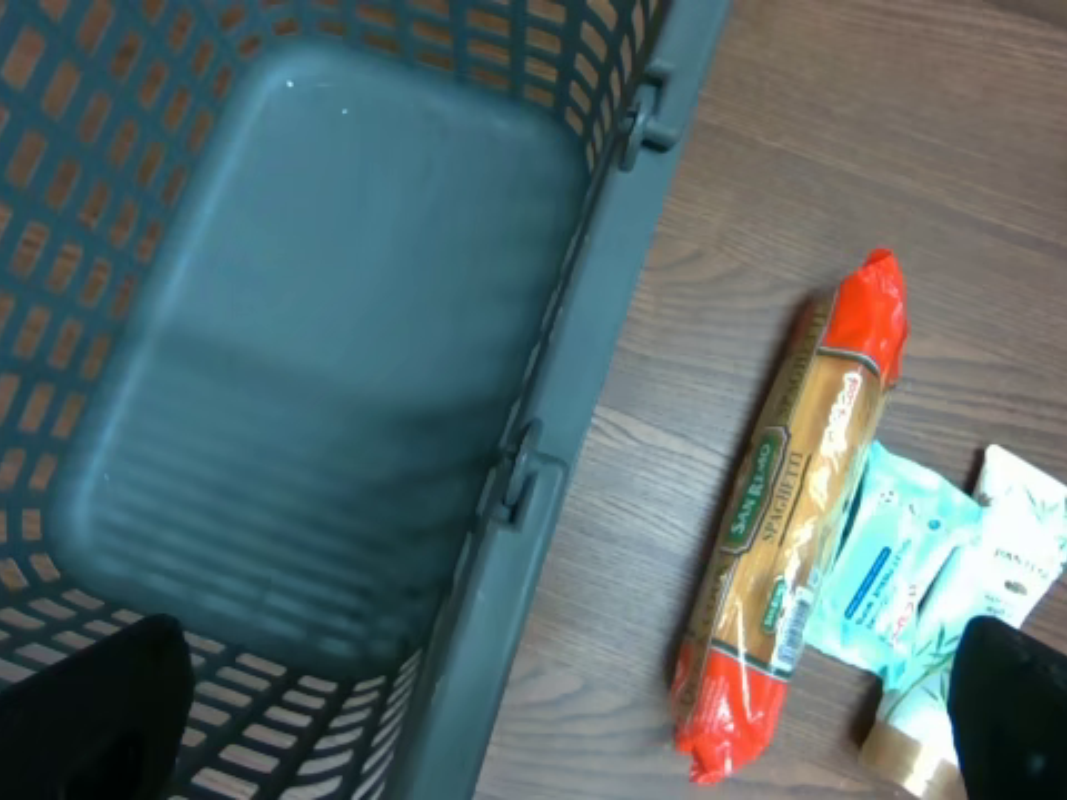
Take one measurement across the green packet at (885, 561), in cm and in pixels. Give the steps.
True size ≈ 12.5 cm
Edges: (837, 659), (931, 472)
Apparent size = √((931 − 837)² + (659 − 472)²) = 209 px
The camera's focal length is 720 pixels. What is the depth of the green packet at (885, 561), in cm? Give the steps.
Distance = focal length × true size / apparent size = 720 × 12.5 / 209 = 43.1 cm
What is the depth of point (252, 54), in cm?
44.1
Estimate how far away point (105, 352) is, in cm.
40.8
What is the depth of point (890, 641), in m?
0.410
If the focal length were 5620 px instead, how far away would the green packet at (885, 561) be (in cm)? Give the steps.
Distance = focal length × true size / apparent size = 5620 × 12.5 / 209 = 336.1 cm
